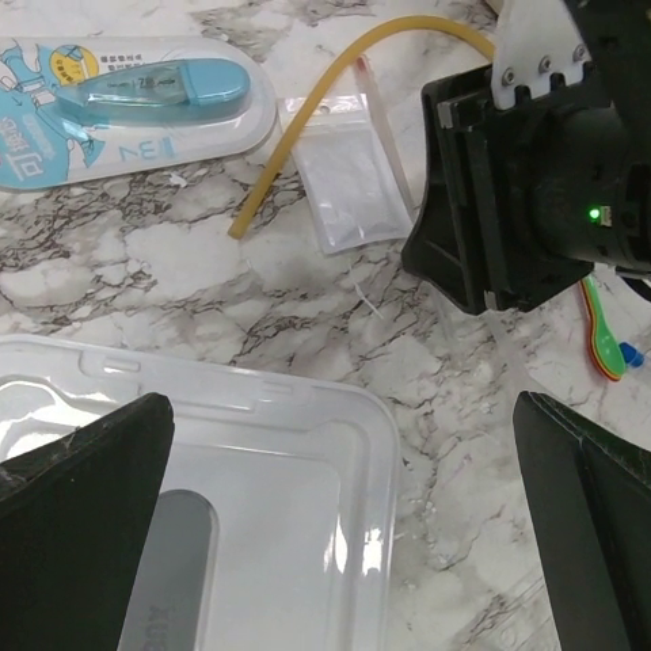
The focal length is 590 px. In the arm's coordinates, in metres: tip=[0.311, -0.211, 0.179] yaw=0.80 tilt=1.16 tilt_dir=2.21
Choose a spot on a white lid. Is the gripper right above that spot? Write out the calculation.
White lid: at (286, 448)
Spot straight below the gripper: (248, 446)
Offset right in the image: about 0.020 m
Offset up in the image: about 0.000 m
Image right, in the arm's axes = (cos(yaw), sin(yaw)) = (cos(0.80), sin(0.80)) = (0.697, 0.717)
Image up, in the arm's axes = (-sin(yaw), cos(yaw)) = (-0.717, 0.697)
Move = offset right * image right + offset up * image up = 0.020 * (0.697, 0.717) + 0.000 * (-0.717, 0.697) = (0.014, 0.014) m
New position = tip + move = (0.311, -0.211) + (0.014, 0.014) = (0.325, -0.197) m
Length of the move = sqrt(0.014^2 + 0.014^2) = 0.01980 m
Lined up (within 0.02 m)? 0.01980 < 0.02, so yes
